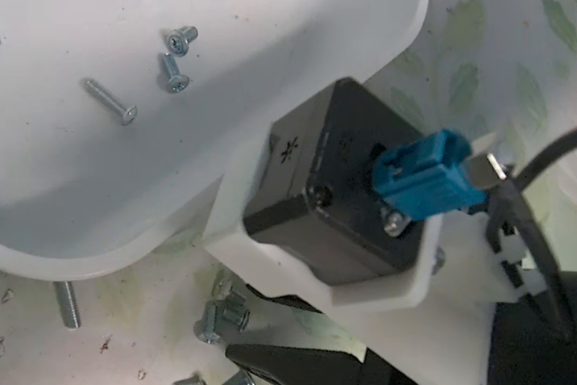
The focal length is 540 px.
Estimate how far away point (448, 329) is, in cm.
15.4
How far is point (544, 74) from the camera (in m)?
0.403
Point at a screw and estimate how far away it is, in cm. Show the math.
Location: (100, 92)
Edge pixels: (90, 78), (133, 120)
Apparent size = √((133 − 90)² + (120 − 78)²) = 60 px
Physical size ≈ 2.5 cm
Distance = focal length × physical size ÷ apparent size = 540 × 2.5 ÷ 60 = 22.5 cm
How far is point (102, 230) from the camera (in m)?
0.230
